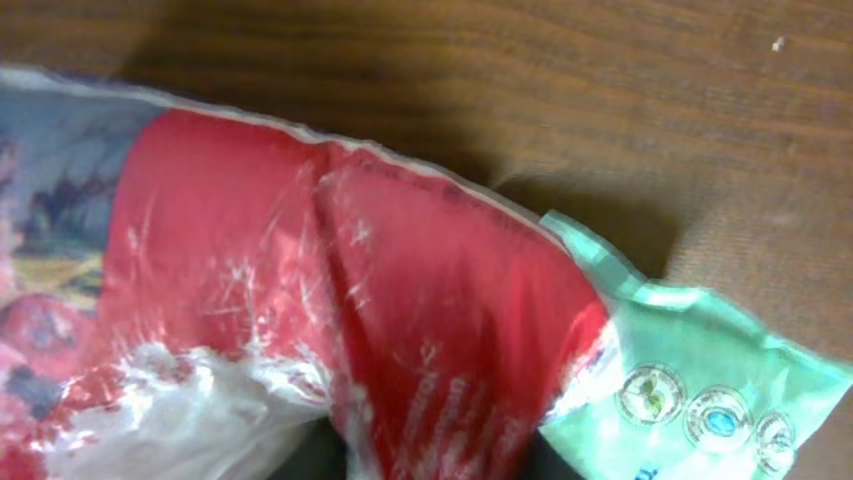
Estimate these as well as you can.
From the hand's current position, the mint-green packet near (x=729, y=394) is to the right.
